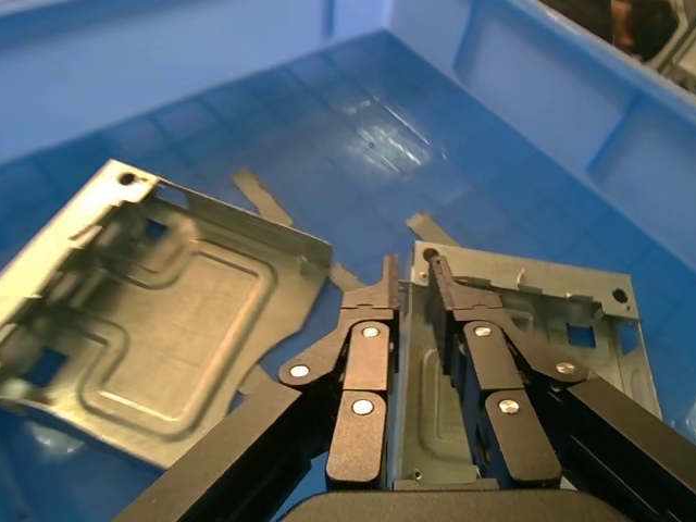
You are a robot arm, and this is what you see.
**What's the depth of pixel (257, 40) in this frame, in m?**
0.280 m.

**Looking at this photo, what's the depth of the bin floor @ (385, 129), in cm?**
28.4 cm.

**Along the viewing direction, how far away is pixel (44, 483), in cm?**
17.3 cm.

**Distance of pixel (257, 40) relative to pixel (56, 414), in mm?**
215 mm.

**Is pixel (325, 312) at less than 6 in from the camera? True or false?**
False.

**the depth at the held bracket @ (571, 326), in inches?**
8.1 in.

